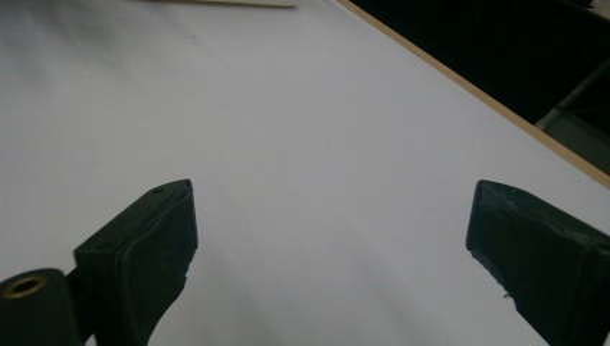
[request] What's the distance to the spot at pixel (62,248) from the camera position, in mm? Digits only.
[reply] 136
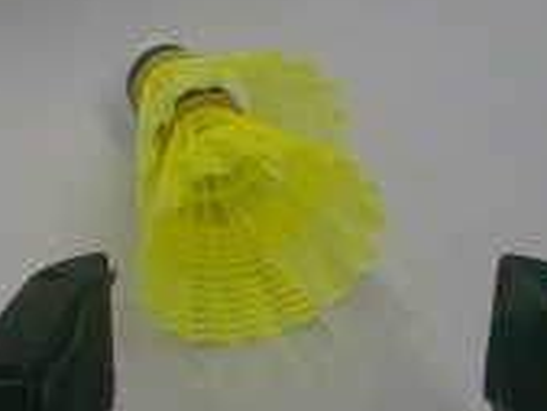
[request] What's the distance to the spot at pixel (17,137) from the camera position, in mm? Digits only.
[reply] 231
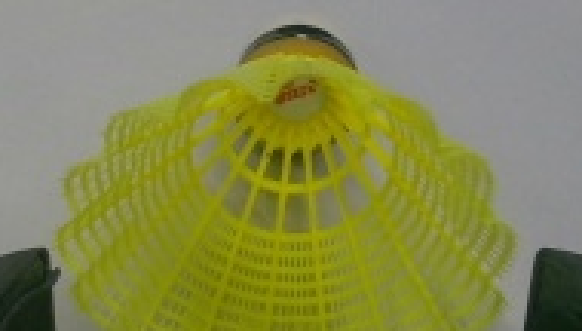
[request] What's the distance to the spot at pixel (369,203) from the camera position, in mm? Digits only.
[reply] 135
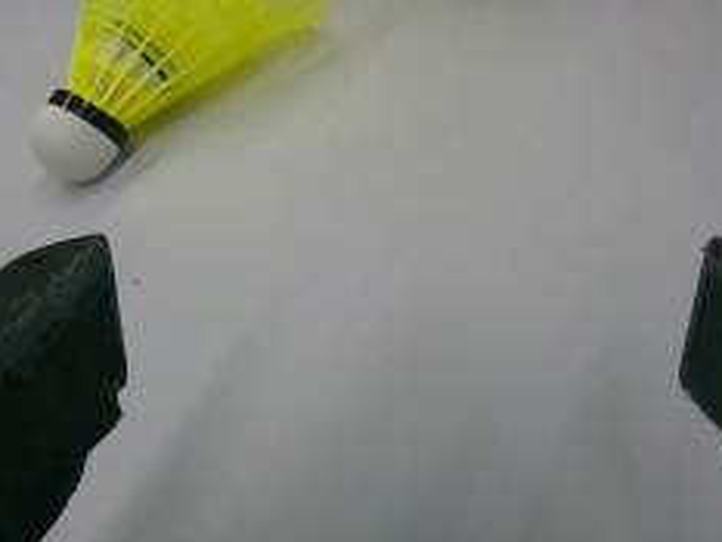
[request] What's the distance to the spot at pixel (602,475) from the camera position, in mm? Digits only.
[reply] 128
